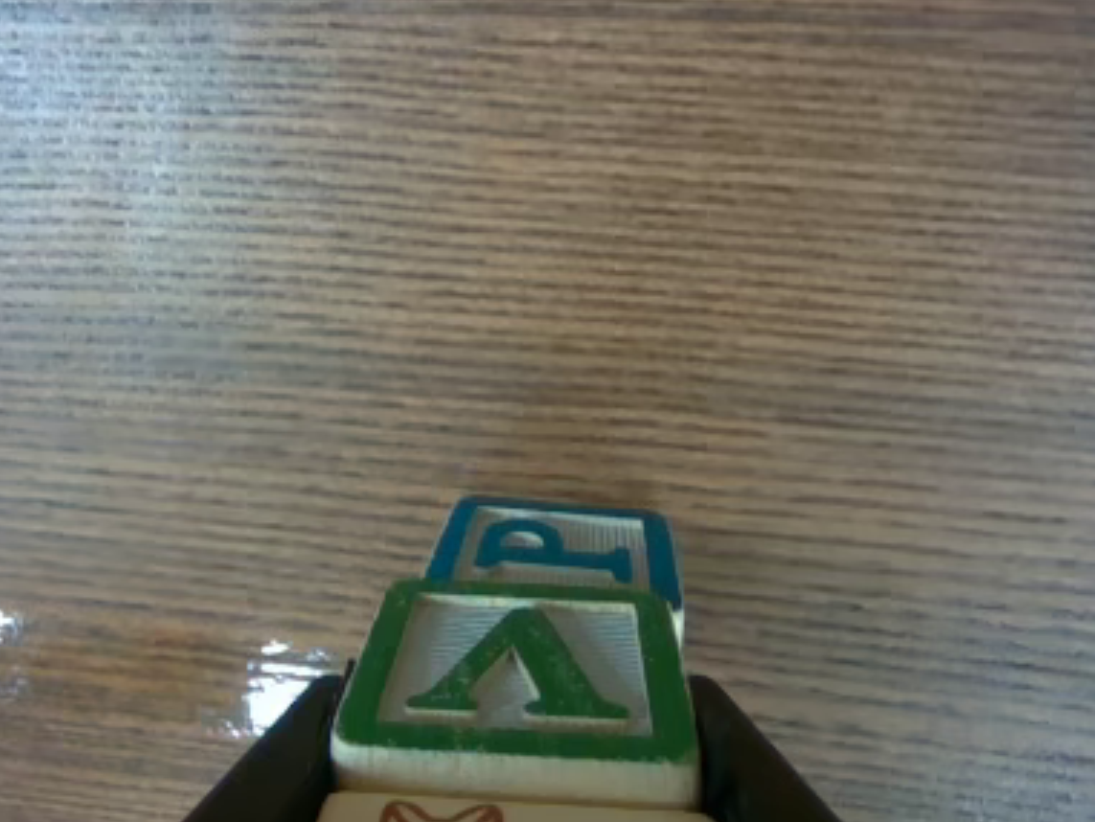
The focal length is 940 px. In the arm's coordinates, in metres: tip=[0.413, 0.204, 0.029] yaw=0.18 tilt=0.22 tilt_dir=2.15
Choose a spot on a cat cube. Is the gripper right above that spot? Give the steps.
Cat cube: pixel (518, 688)
Going straight down, the gripper lands at: (511, 722)
Gap right in the image ≈ 0.002 m
Gap up in the image ≈ 0.009 m
Image right, in the arm's axes = (cos(yaw), sin(yaw)) = (cos(0.18), sin(0.18)) = (0.984, 0.179)
Image up, in the arm's axes = (-sin(yaw), cos(yaw)) = (-0.179, 0.984)
Move = gap right × image right + gap up × image up = 0.002 × (0.984, 0.179) + 0.009 × (-0.179, 0.984) = (0.000, 0.009) m
New position = tip + move = (0.413, 0.204) + (0.000, 0.009) = (0.413, 0.213) m
Distance to move = √(0.000² + 0.009²) = 0.009 m
Lined up (within 0.02 m)? 0.009 < 0.02, so yes
